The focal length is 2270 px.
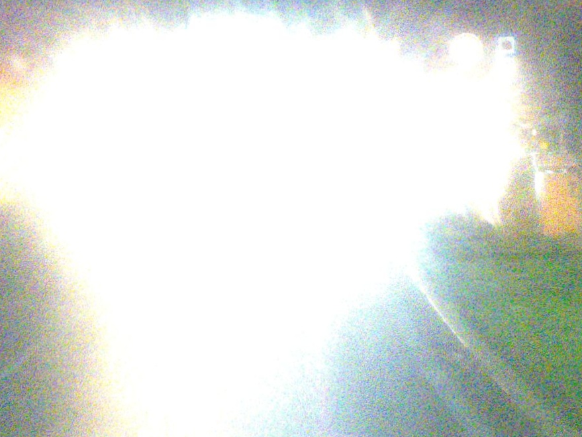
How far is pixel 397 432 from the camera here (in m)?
11.0

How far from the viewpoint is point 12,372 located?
1310cm

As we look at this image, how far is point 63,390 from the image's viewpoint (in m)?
12.3

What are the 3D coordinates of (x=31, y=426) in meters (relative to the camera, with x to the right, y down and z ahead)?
(-1.25, 1.00, 10.91)

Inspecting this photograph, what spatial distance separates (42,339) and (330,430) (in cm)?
444

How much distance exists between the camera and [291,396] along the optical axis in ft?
40.4

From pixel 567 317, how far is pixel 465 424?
371 centimetres

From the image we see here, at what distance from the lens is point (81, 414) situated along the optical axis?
447 inches

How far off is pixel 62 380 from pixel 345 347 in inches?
110

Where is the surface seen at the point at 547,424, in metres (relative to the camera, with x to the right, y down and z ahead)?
(1.24, 0.99, 11.09)

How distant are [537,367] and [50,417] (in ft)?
9.85

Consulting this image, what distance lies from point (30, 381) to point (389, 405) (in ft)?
6.62

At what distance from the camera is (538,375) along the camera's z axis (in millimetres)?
12621

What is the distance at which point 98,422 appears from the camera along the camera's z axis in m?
11.1

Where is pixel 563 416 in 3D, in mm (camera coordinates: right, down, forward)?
(1305, 943, 11014)

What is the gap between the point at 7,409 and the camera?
37.7ft

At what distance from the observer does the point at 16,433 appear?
1067cm

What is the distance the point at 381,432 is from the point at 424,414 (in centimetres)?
71
